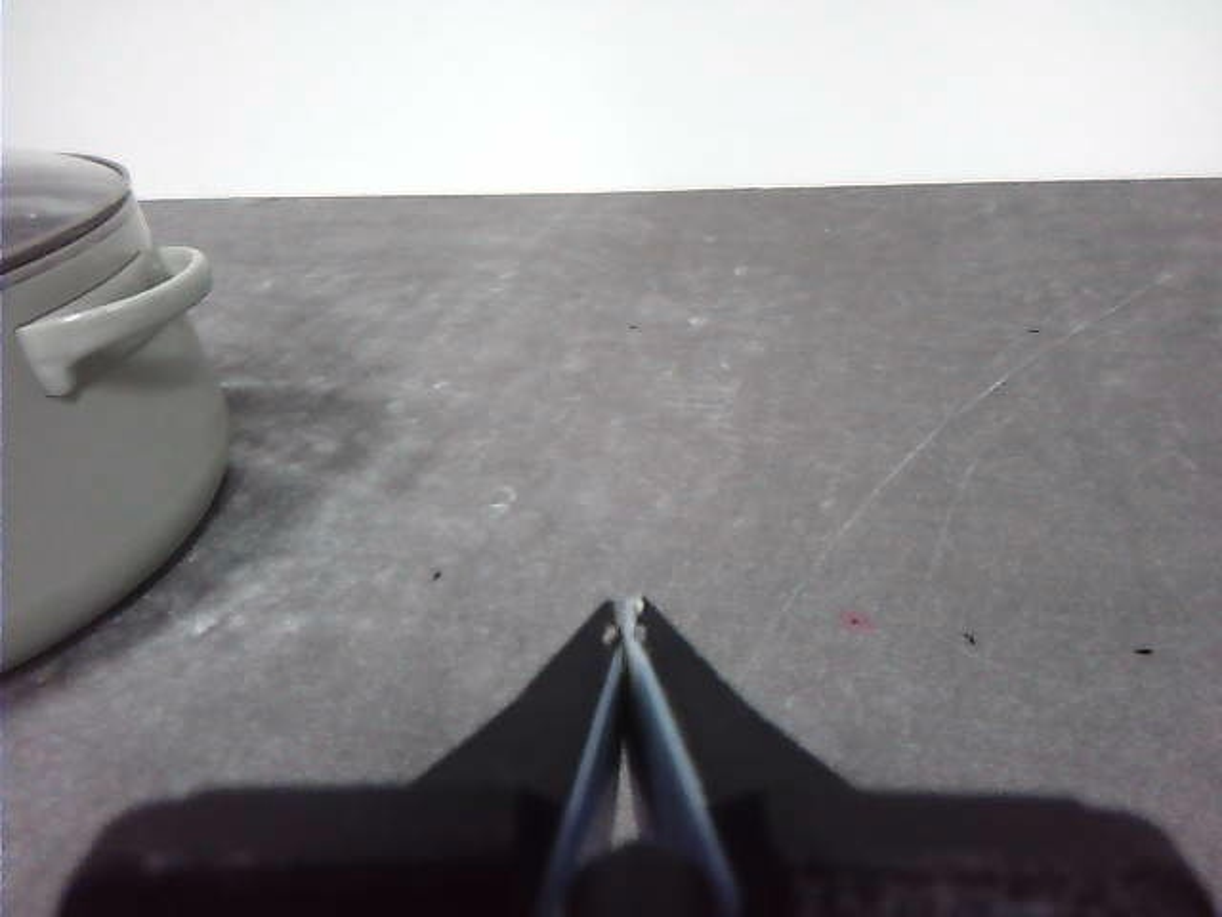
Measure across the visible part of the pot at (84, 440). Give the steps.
Physical size ≈ 17.2 cm
Edges: (114, 165), (114, 606)
Size in the image = 606 - 165 = 441 px
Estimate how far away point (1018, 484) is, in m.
0.357
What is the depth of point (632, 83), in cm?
72.3
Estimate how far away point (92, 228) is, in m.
0.295
